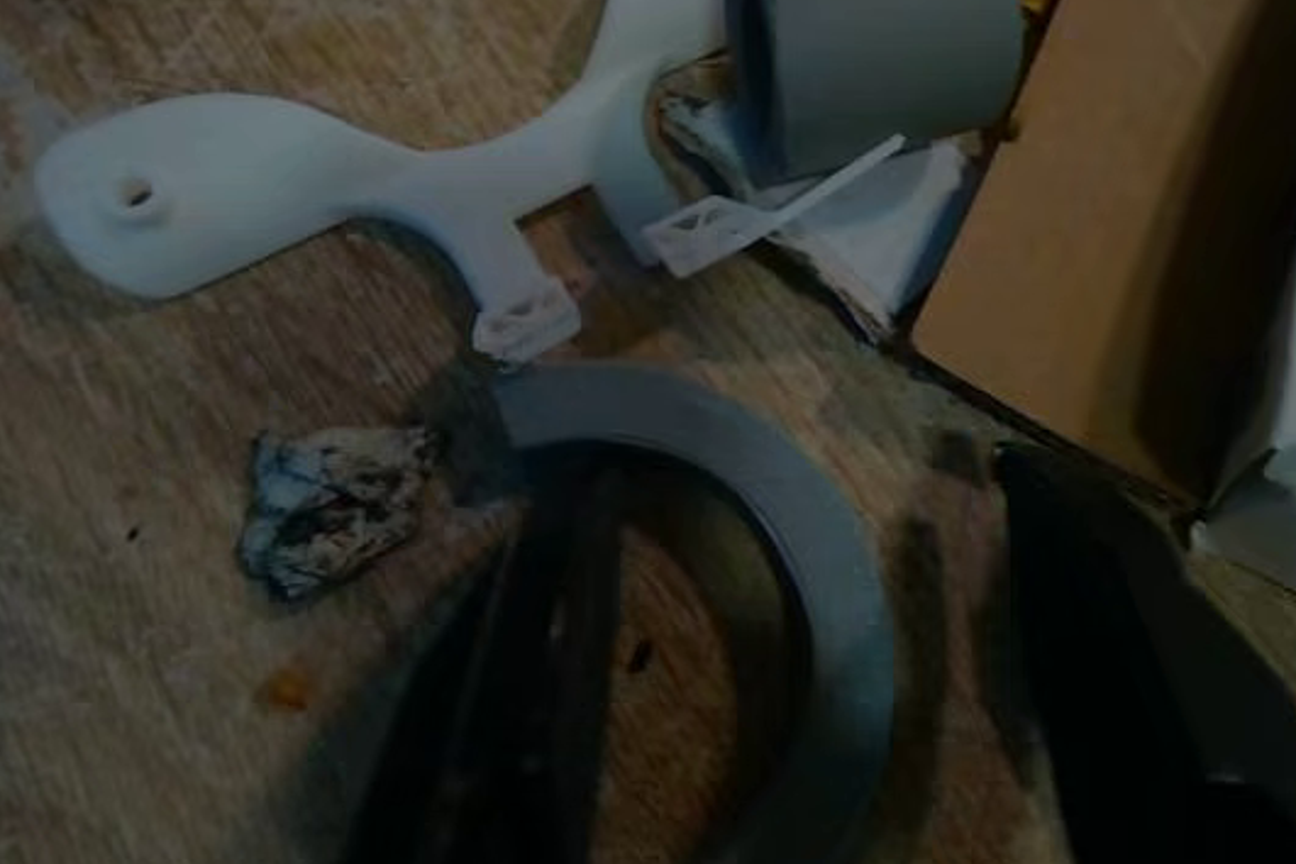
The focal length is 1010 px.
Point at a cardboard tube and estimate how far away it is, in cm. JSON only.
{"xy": [874, 28], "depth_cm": 11.2}
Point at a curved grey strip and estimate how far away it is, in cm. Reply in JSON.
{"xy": [794, 833], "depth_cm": 10.2}
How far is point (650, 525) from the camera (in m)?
0.116
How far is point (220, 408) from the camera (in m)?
0.115
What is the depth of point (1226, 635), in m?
0.076
